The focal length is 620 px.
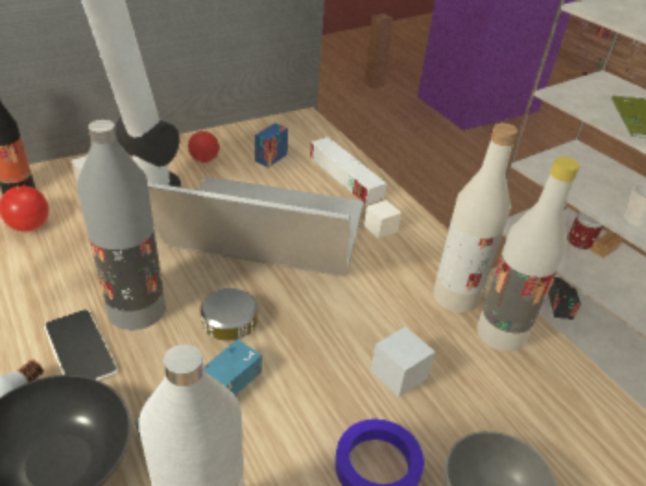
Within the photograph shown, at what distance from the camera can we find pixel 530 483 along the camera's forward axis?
0.73 metres

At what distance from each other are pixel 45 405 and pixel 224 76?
0.81m

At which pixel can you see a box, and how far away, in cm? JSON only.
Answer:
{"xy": [270, 145], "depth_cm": 125.2}

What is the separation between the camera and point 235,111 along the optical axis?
4.601 feet

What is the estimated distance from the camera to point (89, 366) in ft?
2.75

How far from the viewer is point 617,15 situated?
5.260 feet

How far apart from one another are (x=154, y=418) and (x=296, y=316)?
46.9 centimetres

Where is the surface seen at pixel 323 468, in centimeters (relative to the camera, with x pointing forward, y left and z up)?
(75.0, -0.1, -28.0)

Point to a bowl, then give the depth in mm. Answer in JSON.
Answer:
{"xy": [47, 444], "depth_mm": 743}

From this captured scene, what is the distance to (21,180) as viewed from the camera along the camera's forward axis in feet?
3.66

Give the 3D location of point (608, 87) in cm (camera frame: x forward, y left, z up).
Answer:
(183.6, -81.4, 44.0)

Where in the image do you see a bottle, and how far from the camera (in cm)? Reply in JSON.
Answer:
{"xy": [2, 137], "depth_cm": 105.7}

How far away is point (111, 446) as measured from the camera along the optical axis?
73.5cm

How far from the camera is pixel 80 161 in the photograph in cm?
116.1

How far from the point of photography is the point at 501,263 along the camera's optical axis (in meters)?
0.87
